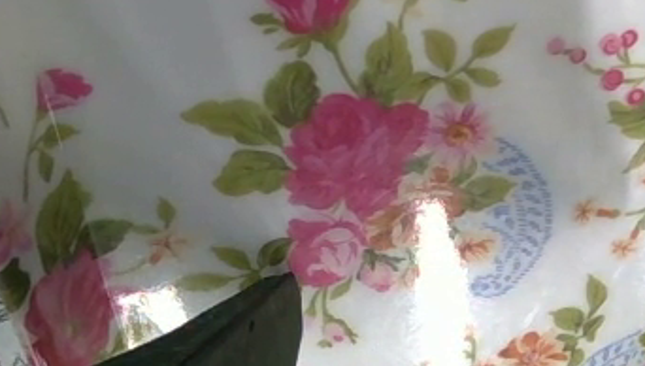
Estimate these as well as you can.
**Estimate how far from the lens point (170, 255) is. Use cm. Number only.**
14.7

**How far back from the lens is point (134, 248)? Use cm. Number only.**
14.6

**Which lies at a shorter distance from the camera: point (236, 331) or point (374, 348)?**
point (236, 331)

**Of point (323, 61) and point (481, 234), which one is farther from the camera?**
point (481, 234)

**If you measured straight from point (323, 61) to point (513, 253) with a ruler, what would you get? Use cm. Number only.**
5.9

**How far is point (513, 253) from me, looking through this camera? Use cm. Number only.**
16.0

